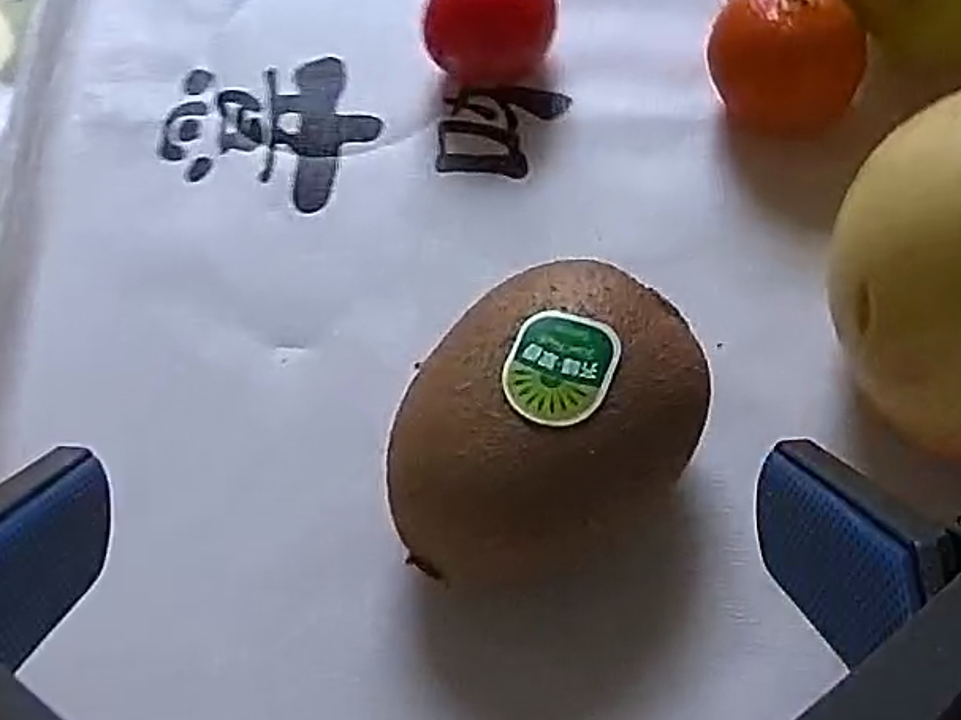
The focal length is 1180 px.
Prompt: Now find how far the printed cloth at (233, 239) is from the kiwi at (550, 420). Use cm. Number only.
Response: 10.2

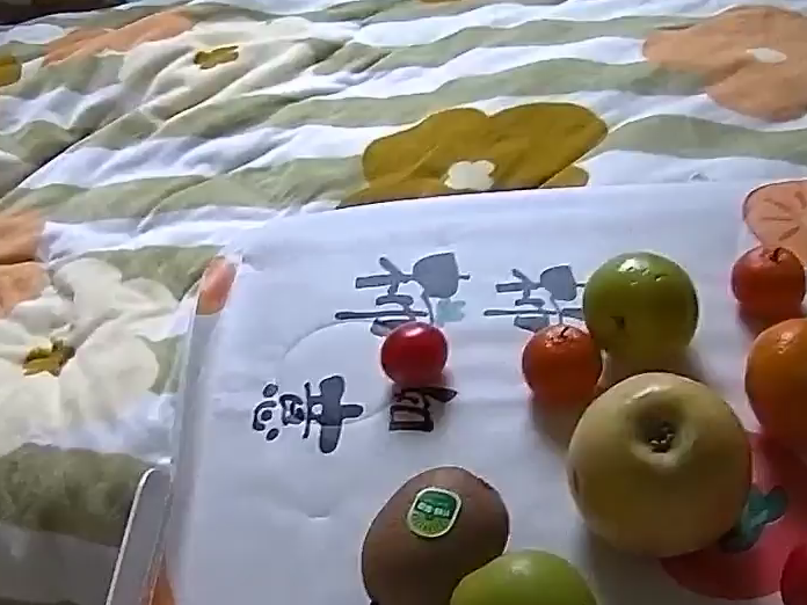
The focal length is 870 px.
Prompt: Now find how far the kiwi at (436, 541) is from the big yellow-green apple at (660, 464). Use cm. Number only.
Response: 8.7

